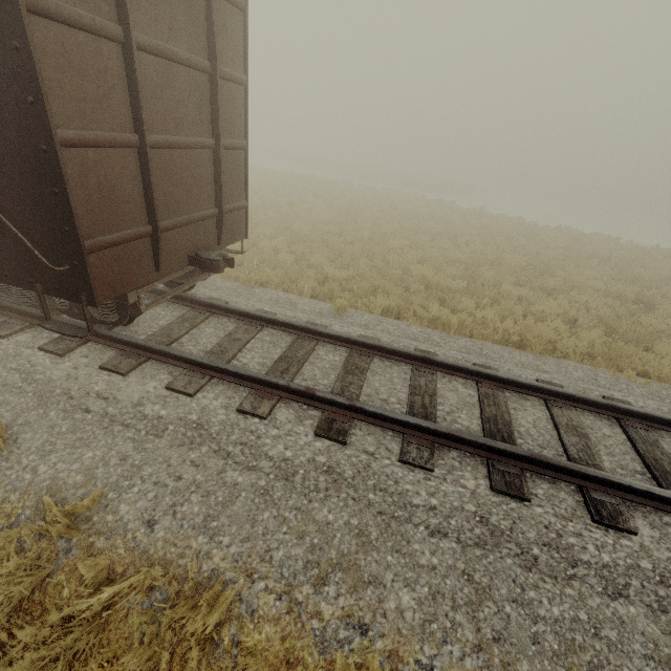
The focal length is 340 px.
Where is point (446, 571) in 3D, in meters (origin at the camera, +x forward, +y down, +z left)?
(2.94, 2.07, -0.97)

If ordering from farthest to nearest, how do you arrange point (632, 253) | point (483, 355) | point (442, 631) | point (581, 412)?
point (632, 253) → point (483, 355) → point (581, 412) → point (442, 631)

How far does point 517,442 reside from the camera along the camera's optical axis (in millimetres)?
4133

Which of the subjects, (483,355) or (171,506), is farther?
(483,355)

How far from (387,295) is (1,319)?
732 cm

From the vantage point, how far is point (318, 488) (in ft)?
11.4

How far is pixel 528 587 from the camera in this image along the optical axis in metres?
2.92

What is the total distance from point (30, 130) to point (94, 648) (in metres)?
4.12

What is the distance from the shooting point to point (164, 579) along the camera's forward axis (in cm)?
267

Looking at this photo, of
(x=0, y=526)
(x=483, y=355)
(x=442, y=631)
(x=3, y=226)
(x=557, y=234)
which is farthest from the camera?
(x=557, y=234)

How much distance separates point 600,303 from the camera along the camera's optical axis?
33.4 feet

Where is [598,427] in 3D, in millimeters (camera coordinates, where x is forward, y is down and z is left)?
(4680, 1280, -3663)

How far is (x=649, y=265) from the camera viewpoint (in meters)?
15.7

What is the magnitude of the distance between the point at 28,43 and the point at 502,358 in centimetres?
708

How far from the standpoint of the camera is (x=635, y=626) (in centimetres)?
277

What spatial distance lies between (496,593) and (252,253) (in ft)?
30.7

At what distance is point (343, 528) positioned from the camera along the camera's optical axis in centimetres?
315

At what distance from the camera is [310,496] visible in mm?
3396

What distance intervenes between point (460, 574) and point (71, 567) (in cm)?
333

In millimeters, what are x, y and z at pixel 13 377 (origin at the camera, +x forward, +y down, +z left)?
(4195, 531, 4031)

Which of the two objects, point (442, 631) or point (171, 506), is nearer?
point (442, 631)

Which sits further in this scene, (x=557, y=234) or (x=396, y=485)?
(x=557, y=234)
